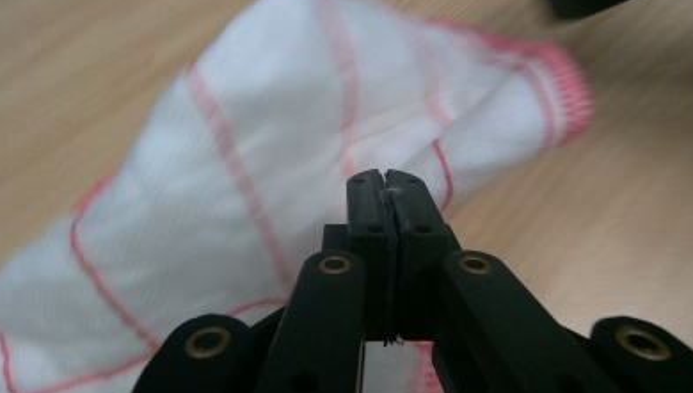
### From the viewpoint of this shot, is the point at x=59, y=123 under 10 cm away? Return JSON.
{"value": false}

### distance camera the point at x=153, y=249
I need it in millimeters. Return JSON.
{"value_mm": 150}

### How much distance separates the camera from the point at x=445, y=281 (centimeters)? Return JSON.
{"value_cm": 7.1}

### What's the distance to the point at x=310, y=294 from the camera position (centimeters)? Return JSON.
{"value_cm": 6.5}

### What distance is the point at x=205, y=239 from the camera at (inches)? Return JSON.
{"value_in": 6.0}

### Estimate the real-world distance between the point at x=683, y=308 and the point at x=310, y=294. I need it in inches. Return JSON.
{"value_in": 5.8}

